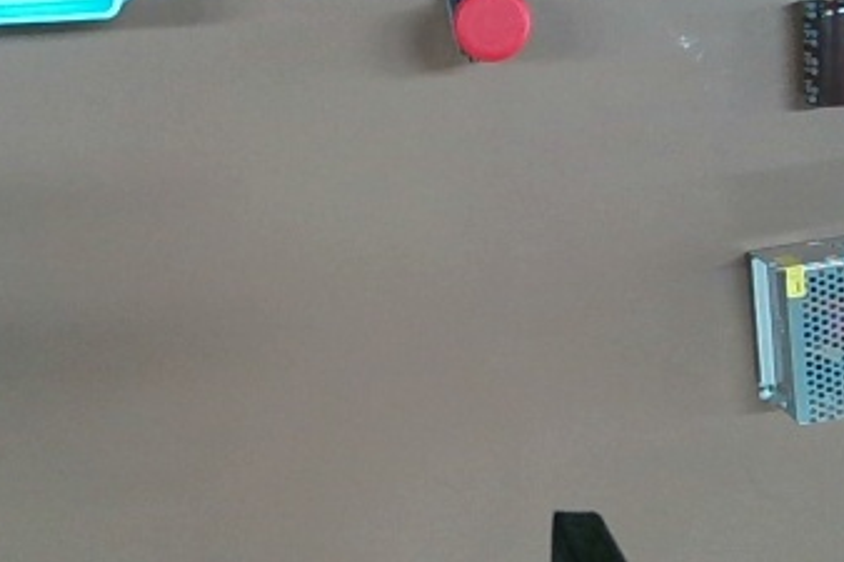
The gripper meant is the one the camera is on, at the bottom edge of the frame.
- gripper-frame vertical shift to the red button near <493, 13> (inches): 4.5 up
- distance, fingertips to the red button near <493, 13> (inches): 14.3
